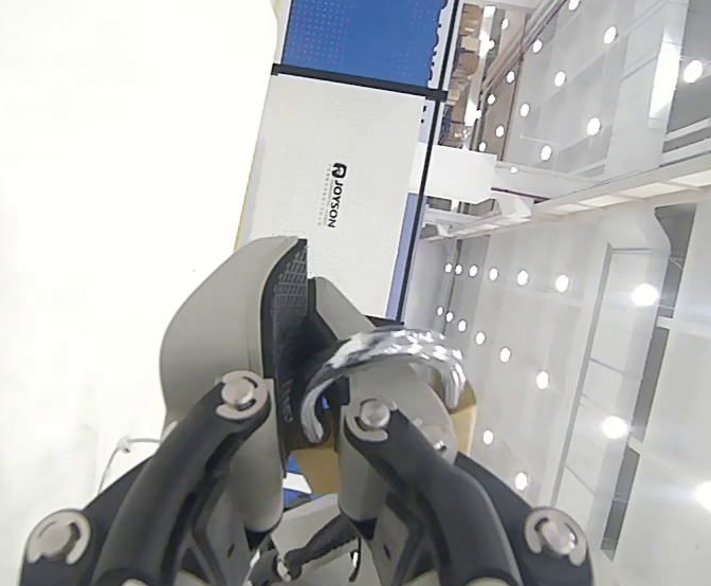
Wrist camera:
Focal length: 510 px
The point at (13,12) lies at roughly nineteen centimetres from the camera.
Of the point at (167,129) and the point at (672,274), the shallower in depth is the point at (167,129).
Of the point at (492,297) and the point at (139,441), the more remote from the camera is the point at (492,297).
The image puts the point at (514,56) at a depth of seven hundred thirty-one centimetres.
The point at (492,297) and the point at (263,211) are five hundred forty-four centimetres apart.
